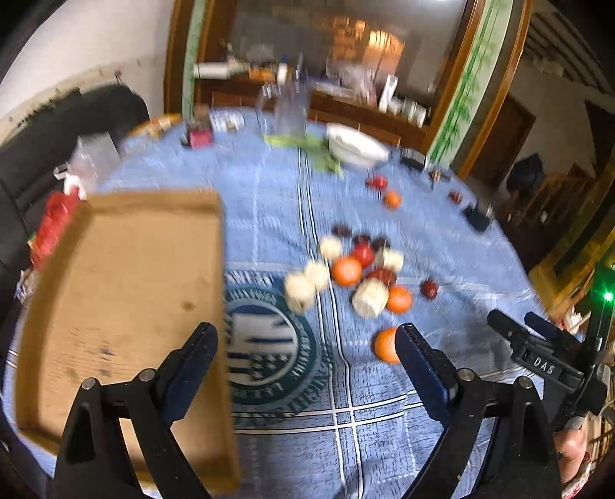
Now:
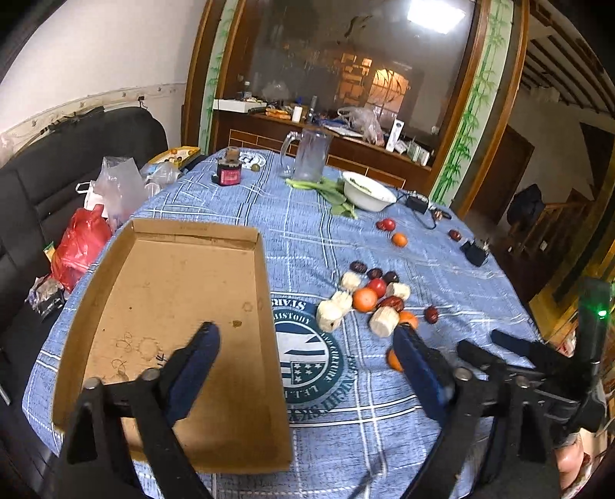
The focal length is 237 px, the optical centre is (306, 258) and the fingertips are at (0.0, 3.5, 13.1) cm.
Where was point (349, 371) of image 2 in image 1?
[322, 365]
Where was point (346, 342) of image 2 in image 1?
[321, 326]
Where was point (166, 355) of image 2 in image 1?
[113, 348]
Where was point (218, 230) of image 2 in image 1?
[175, 197]
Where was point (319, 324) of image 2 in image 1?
[288, 304]
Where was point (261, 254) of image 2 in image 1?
[221, 221]
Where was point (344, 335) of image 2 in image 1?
[320, 317]
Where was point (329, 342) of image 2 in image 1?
[299, 326]
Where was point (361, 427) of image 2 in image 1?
[337, 434]
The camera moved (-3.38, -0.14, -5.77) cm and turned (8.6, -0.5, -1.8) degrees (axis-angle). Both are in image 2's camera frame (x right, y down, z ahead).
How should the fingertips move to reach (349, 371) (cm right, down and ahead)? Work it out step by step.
Match in image 1: (322, 365)
Lens distortion: too large to triangulate
Estimated depth ≈ 23.2 cm
Right of the camera ≈ 4.6 cm
Down from the camera ≈ 12.2 cm
Offset = (right, down, depth) − fingertips = (4.6, 12.2, 23.2) − (0.0, 3.5, 13.1) = (4.6, 8.7, 10.1) cm
Between the fingers? no
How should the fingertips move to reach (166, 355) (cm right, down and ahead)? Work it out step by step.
Match in image 1: (113, 348)
Lens distortion: too large to triangulate
Estimated depth ≈ 19.4 cm
Right of the camera ≈ -14.2 cm
Down from the camera ≈ 9.8 cm
Offset = (right, down, depth) − fingertips = (-14.2, 9.8, 19.4) − (0.0, 3.5, 13.1) = (-14.2, 6.3, 6.3) cm
Between the fingers? no
